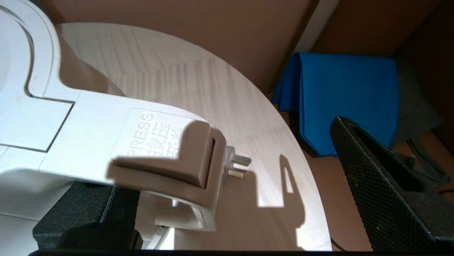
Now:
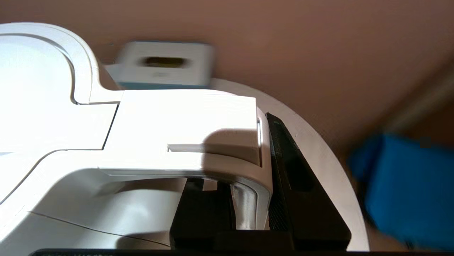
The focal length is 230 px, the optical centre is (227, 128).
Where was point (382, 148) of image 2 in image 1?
[300, 66]
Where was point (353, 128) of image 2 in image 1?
[268, 58]
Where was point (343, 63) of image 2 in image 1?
out of view
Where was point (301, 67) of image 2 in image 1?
out of view
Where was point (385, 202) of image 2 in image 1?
[317, 122]
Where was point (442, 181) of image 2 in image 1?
[360, 85]
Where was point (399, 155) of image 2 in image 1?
[318, 69]
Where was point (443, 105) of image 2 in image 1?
[345, 1]
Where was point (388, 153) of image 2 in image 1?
[307, 69]
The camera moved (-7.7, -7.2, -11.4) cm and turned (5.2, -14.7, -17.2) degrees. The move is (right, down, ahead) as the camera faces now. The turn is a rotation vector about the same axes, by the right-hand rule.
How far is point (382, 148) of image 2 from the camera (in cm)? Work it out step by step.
Same point in image 1: (300, 66)
Lens distortion: small
Without the rotation = (300, 66) rotated by (-5.2, 14.7, 17.2) degrees = (384, 117)
Parallax in y = 117 - 148 = -31 px
Pixels from centre = 117 - 128 = -11 px
Depth = (focal length × move down - pixels from centre × move ahead) / parallax = (230 × (-7.2) - (-11) × (-11.4)) / (-31) = (-1656 - 125.4) / (-31) = -1781.4 / (-31) = 57.5 cm
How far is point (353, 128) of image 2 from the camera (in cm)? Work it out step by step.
Same point in image 1: (268, 58)
Lens distortion: small
Without the rotation = (268, 58) rotated by (-5.2, 14.7, 17.2) degrees = (349, 100)
Parallax in y = 100 - 128 = -28 px
Pixels from centre = 100 - 128 = -28 px
Depth = (focal length × move down - pixels from centre × move ahead) / parallax = (230 × (-7.2) - (-28) × (-11.4)) / (-28) = (-1656 - 319.2) / (-28) = -1975.2 / (-28) = 70.5 cm
